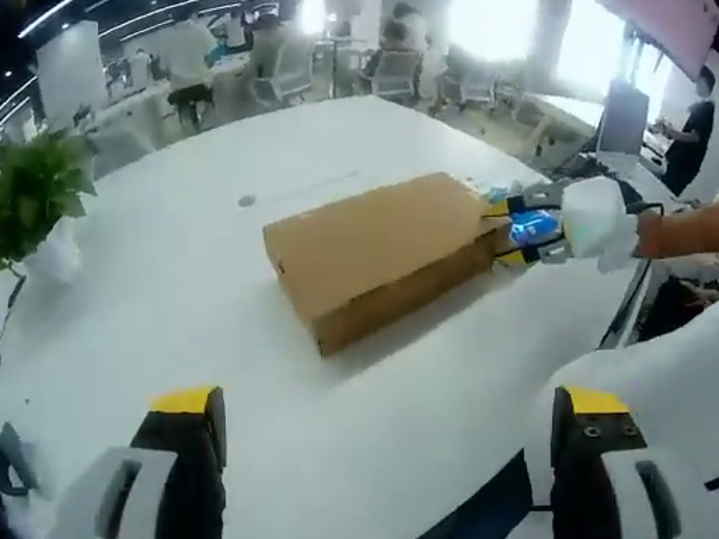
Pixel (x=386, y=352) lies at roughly 0.34 meters from the camera.
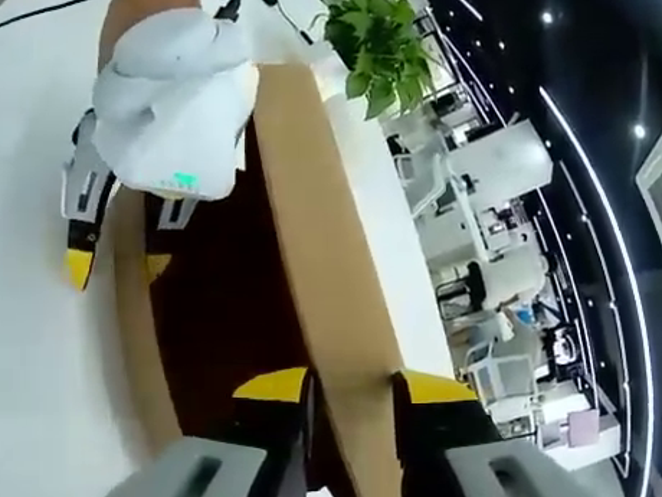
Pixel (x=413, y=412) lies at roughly 0.08 meters from the camera.
